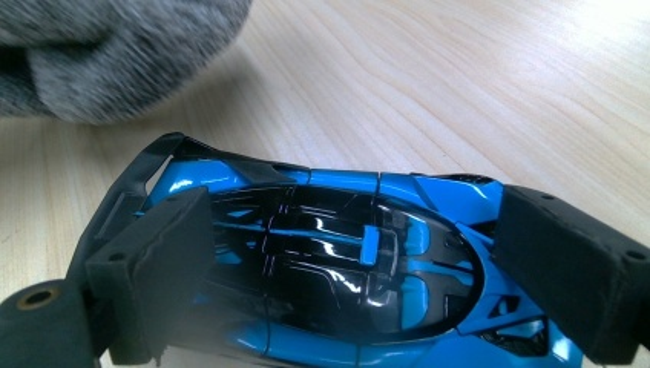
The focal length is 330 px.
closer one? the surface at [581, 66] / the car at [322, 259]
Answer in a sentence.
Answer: The car at [322, 259] is closer to the camera.
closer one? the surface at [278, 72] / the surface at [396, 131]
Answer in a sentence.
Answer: The surface at [396, 131] is closer to the camera.
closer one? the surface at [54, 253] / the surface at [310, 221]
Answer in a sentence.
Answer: The surface at [310, 221] is closer to the camera.
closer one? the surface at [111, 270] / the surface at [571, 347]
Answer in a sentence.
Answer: The surface at [111, 270] is closer to the camera.
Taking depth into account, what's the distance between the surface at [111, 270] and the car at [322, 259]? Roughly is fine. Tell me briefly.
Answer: Estimated: 5 cm.
